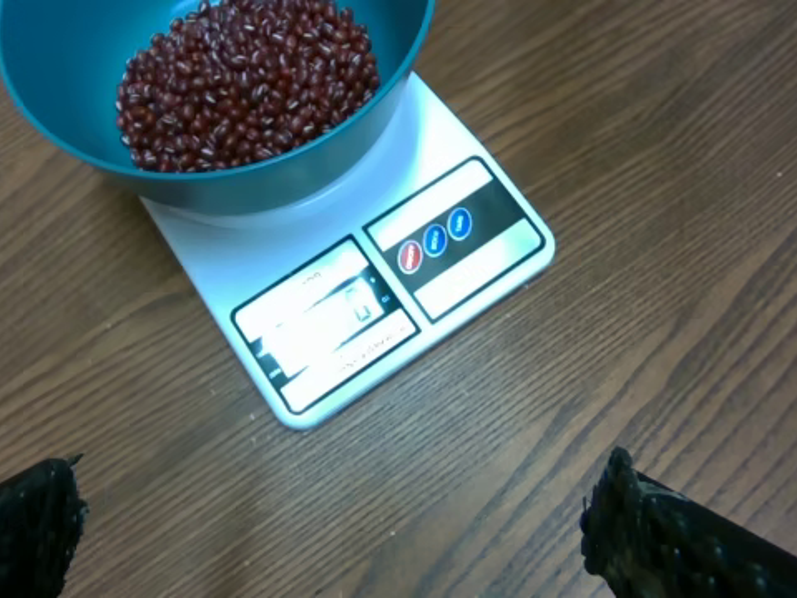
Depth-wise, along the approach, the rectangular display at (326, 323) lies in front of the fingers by 144 mm.
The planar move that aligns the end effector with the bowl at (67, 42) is 121 mm left and 71 mm up.
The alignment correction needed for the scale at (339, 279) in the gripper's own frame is 2 mm left and 29 mm down.
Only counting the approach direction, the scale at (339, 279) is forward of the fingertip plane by 157 mm.
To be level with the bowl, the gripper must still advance 189 mm.
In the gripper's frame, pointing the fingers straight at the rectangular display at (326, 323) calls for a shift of 8 mm left and 44 mm down.
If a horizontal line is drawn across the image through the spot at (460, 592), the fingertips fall above it.
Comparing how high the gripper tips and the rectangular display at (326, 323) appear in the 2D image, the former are lower.
